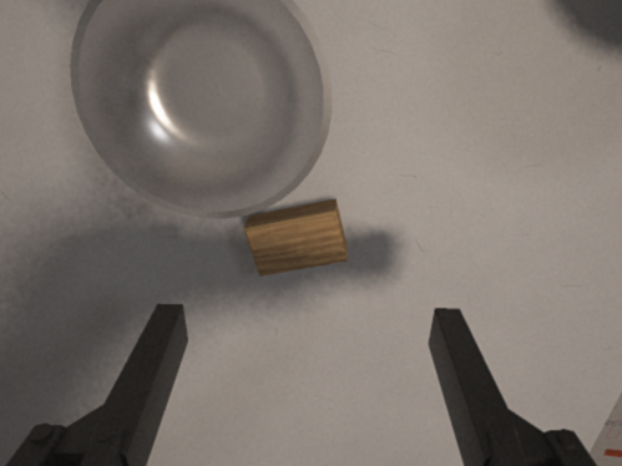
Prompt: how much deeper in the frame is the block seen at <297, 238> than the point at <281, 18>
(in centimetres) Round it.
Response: 4 centimeters

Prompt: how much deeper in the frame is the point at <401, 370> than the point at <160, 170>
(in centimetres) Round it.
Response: 6 centimeters

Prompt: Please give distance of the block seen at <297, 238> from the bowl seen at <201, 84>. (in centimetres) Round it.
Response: 7 centimeters

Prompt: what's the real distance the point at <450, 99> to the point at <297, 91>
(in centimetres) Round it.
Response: 6 centimeters

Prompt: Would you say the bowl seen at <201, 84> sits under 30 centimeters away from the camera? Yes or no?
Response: yes

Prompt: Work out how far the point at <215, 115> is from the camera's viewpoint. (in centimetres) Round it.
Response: 19 centimeters

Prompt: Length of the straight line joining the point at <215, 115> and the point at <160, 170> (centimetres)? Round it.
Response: 3 centimeters

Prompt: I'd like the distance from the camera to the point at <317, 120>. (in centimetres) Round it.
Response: 17 centimeters

